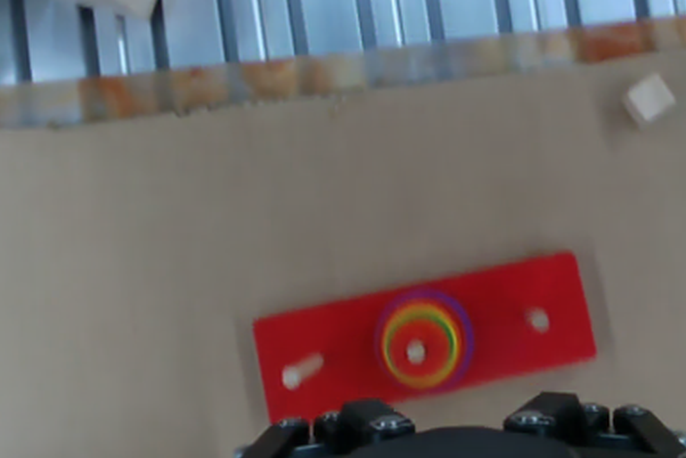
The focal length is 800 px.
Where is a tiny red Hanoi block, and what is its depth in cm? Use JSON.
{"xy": [435, 335], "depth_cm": 39.4}
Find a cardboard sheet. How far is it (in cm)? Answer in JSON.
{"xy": [127, 234], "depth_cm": 45.7}
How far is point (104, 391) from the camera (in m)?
0.450
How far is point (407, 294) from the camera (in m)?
0.437
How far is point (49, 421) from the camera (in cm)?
44.9
